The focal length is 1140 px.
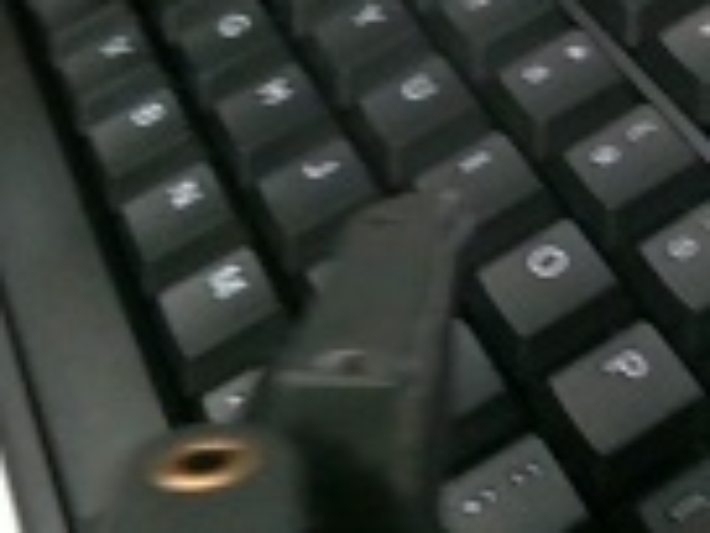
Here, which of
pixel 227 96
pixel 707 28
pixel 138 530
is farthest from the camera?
pixel 227 96

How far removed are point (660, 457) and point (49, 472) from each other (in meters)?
0.080

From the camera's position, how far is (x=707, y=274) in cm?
13.6

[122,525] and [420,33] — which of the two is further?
[420,33]

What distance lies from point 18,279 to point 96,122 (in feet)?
0.094

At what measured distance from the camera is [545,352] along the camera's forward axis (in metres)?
0.140

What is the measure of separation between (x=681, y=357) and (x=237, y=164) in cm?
7.4

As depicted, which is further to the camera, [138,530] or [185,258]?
[185,258]

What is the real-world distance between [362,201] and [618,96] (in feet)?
0.129

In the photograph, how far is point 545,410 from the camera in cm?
13.8

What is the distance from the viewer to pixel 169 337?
0.525 ft

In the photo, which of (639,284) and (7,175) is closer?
(639,284)

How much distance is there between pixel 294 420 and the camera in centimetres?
7.4

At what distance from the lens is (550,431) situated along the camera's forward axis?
137 millimetres

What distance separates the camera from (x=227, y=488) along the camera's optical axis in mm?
67

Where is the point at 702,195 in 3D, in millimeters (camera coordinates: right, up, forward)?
(46, 9, 147)

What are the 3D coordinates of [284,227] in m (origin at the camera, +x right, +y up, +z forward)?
(-0.009, 0.006, 0.162)

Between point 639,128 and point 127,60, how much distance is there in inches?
3.50

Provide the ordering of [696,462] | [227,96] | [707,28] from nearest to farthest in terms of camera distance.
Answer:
[696,462] < [707,28] < [227,96]

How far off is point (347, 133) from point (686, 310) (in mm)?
65

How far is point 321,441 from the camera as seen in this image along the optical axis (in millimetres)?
73

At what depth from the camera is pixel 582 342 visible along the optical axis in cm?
14.0

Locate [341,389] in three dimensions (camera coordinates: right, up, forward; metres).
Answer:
(-0.001, -0.008, 0.074)
